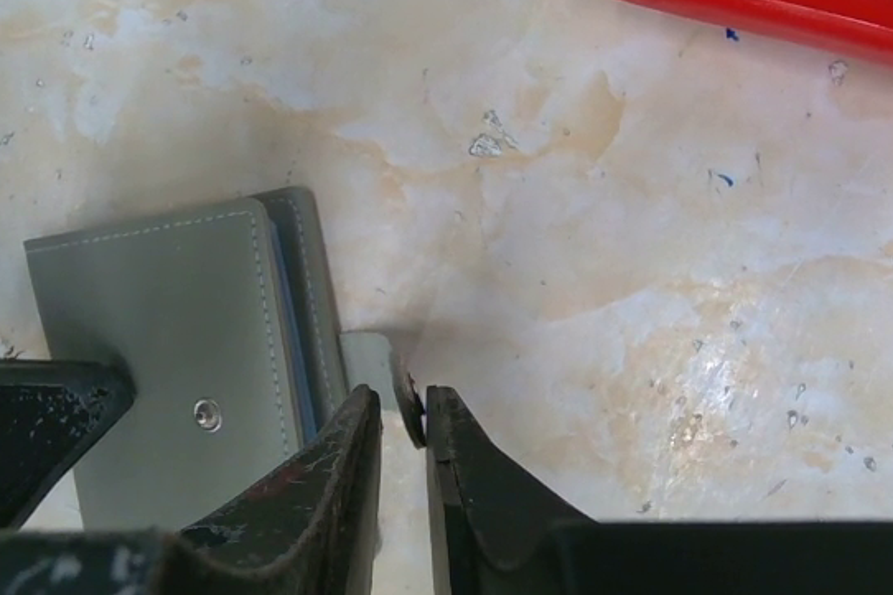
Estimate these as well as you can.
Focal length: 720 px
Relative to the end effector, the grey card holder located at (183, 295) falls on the left.
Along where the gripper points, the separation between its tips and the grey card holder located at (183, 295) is 3.7 cm.
